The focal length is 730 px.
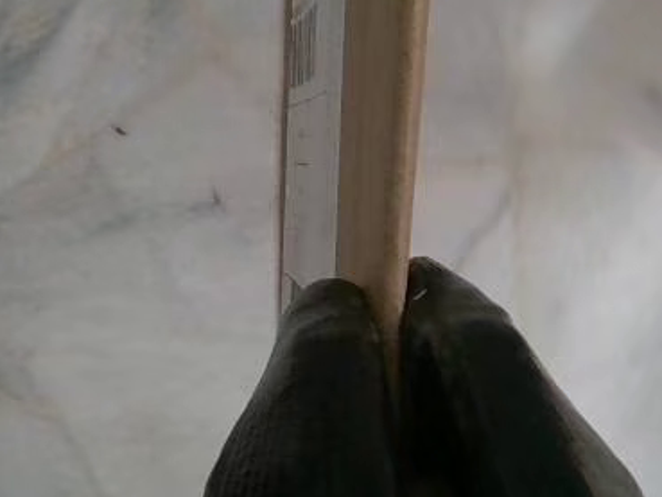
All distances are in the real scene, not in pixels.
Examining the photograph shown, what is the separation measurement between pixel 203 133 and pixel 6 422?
324mm

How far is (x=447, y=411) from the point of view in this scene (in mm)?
67

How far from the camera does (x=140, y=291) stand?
0.66 m

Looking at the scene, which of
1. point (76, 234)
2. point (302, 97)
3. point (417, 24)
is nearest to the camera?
point (417, 24)

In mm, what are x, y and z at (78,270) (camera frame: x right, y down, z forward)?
(-237, 20, 662)

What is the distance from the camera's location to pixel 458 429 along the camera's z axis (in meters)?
0.07

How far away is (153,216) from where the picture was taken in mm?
674

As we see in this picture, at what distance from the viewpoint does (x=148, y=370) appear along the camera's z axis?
2.137 ft

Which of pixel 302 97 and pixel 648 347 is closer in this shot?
pixel 302 97

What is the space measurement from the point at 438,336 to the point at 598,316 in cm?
67.5

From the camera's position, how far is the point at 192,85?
2.290ft

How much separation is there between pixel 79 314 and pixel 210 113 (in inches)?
8.94

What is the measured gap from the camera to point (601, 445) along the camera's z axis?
67mm

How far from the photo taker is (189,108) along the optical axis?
2.276 feet

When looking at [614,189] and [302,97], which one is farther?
[614,189]

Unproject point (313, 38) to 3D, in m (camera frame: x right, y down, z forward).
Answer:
(-0.003, -0.037, 0.127)

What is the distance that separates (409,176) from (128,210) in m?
0.63

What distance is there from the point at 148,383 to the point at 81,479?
4.08 inches

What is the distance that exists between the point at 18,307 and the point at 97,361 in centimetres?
9.1

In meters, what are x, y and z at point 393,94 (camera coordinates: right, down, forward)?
(0.007, -0.016, 0.078)

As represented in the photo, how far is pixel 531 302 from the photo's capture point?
699 mm

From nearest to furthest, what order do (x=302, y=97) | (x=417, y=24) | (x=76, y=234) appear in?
(x=417, y=24)
(x=302, y=97)
(x=76, y=234)

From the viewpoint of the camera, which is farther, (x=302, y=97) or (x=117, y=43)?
(x=117, y=43)
